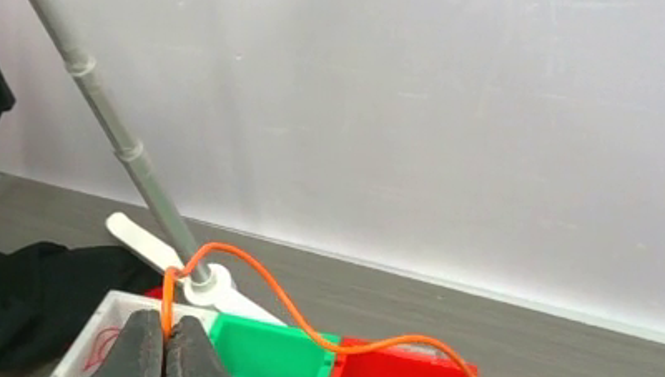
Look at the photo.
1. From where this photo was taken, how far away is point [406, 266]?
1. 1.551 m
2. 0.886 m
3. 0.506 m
2
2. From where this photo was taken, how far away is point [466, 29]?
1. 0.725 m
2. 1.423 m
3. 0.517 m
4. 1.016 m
1
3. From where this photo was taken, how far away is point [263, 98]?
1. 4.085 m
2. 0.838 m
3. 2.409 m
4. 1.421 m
2
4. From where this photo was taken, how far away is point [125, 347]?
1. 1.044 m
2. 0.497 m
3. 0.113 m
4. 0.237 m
3
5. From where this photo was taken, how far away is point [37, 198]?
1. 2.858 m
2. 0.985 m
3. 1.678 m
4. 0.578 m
2
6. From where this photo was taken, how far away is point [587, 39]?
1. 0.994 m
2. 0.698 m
2
